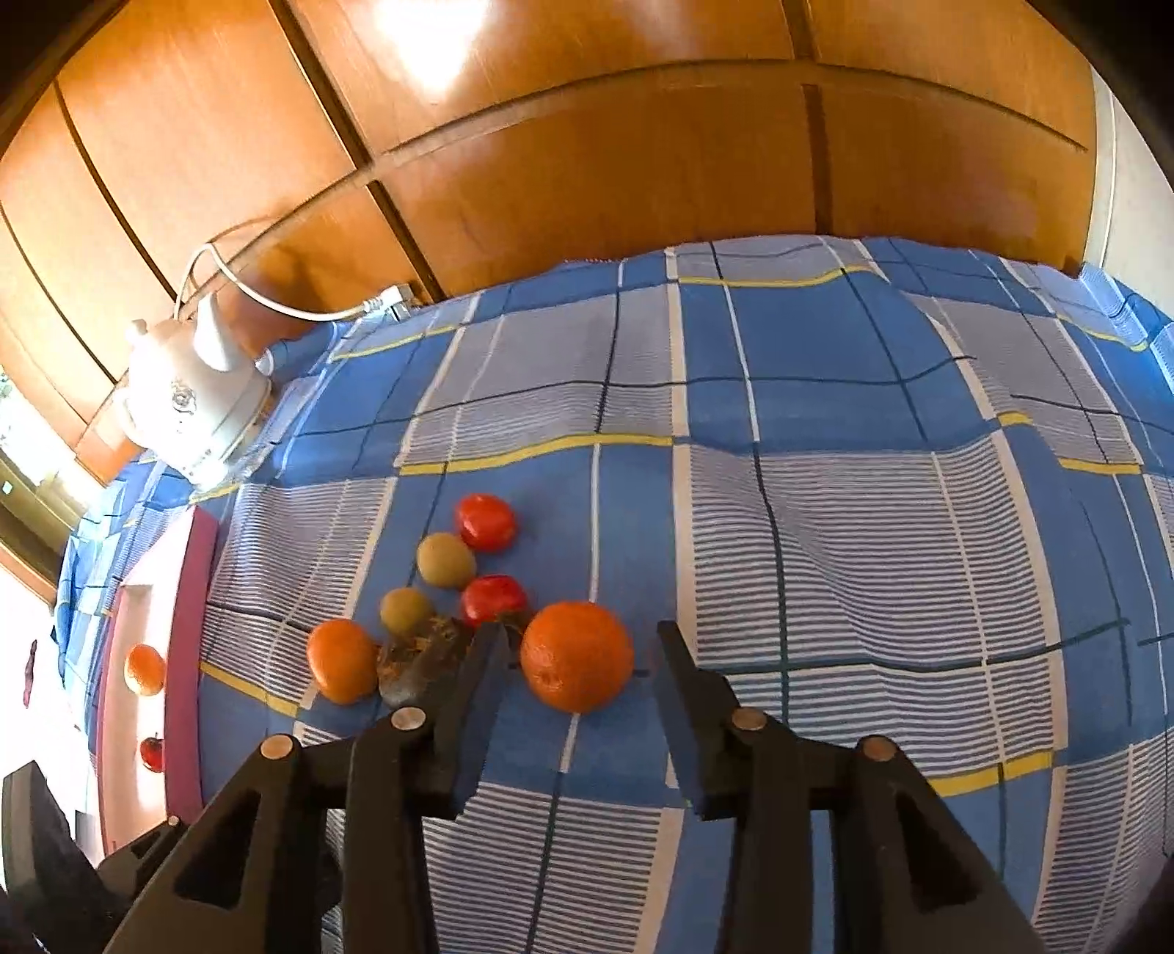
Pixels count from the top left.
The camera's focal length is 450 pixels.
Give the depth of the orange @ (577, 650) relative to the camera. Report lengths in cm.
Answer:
13.8 centimeters.
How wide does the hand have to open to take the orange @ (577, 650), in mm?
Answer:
37 millimeters.
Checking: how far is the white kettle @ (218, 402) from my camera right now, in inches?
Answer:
12.7 inches.
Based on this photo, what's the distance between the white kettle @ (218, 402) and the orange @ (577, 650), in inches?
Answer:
16.5 inches.
